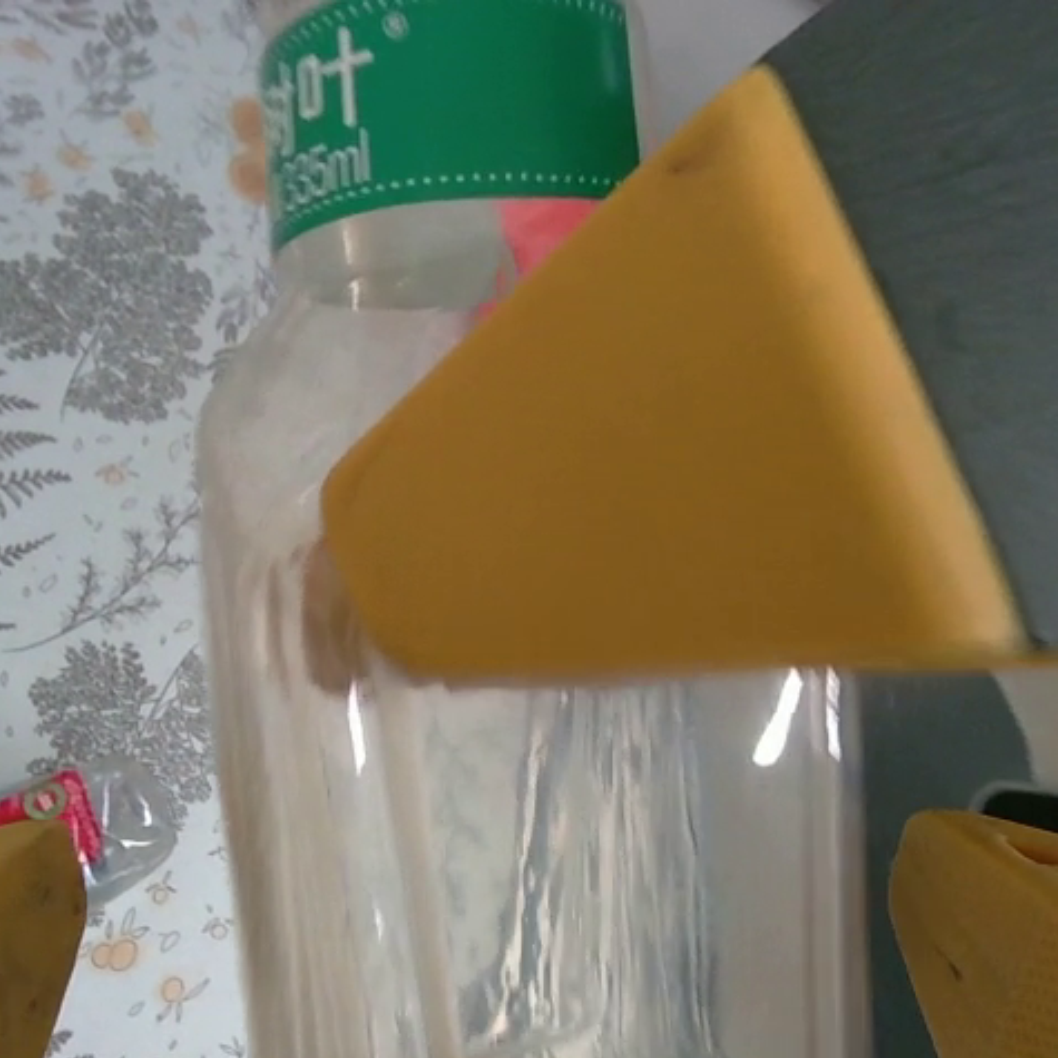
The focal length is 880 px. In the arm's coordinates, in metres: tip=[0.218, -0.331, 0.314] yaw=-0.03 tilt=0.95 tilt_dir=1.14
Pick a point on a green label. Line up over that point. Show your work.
Green label: at (402, 101)
Spot straight below the gripper: (114, 898)
Gap right in the picture ≈ -0.024 m, ignoring height (the point only appears right of the landing spot because of the viewpoint)
Gap up in the picture ≈ 0.069 m
Picture right, in the arm's axes = (cos(yaw), sin(yaw)) = (cos(-0.03), sin(-0.03)) = (1.000, -0.030)
Picture up, in the arm's axes = (-sin(yaw), cos(yaw)) = (0.030, 1.000)
Move = gap right × picture right + gap up × picture up = -0.024 × (1.000, -0.030) + 0.069 × (0.030, 1.000) = (-0.022, 0.070) m
Goal = tip + move = (0.218, -0.331) + (-0.022, 0.070) = (0.196, -0.261) m
Length of the move = √((-0.022)² + 0.070²) = 0.073 m
Already lined up (within 0.02 m)? 0.073 ≥ 0.02, so no
